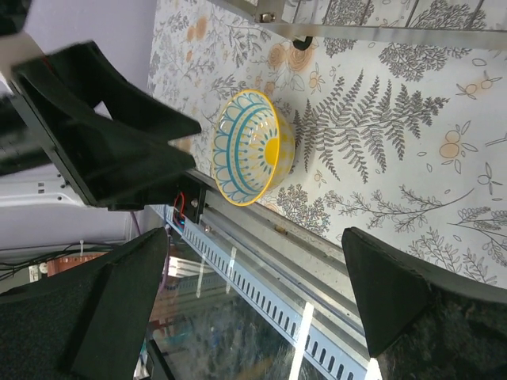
- fingertip-to-bowl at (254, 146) lateral offset (cm; use signs: + is right): -0.2
- fingertip approach offset of the bowl (cm): 20.5
